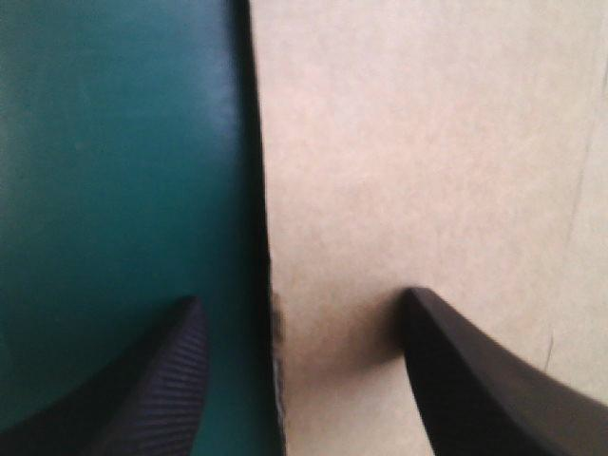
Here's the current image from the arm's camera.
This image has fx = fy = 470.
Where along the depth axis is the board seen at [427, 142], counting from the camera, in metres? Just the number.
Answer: 0.110
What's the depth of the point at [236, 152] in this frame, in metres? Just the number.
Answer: 0.109
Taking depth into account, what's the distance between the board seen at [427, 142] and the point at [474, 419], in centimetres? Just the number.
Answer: 5.9
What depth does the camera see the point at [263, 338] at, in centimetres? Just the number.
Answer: 12.9
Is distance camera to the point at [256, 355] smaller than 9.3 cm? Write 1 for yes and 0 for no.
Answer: 0
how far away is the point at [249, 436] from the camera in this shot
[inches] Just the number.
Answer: 5.5
